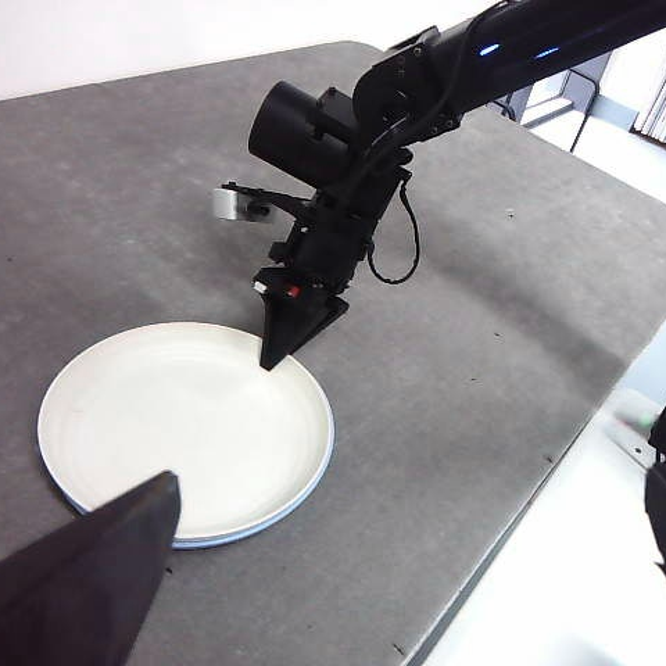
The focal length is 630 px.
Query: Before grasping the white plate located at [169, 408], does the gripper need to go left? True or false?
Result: True.
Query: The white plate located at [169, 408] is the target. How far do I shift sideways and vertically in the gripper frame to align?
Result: The gripper should go 7.7 inches left and 6.3 inches down.
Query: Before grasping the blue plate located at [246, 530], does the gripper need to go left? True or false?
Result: True.
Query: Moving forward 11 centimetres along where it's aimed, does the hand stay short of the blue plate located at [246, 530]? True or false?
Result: True.
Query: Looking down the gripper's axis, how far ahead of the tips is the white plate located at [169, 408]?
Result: Looks like 13.6 inches.
